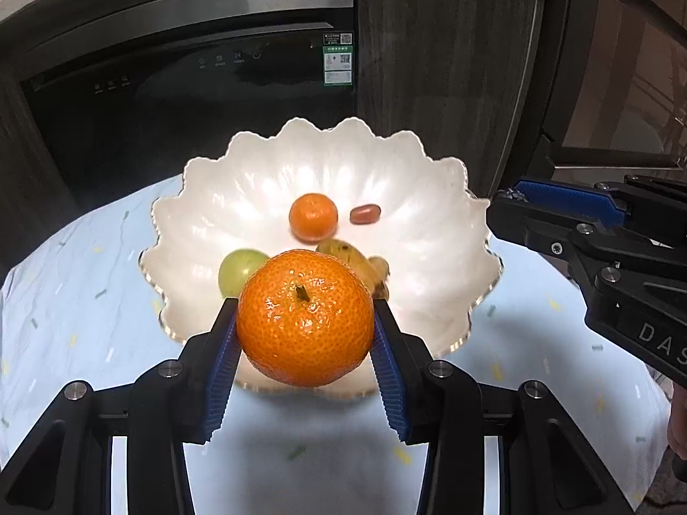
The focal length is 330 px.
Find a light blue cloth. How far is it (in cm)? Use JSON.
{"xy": [295, 474], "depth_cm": 17.3}
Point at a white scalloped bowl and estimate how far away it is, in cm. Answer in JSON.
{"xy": [234, 202], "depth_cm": 32.4}
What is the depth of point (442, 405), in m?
0.07
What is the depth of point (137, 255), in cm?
31.5
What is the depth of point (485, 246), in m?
0.23
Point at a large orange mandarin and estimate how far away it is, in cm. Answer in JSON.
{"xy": [303, 311], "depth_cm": 9.1}
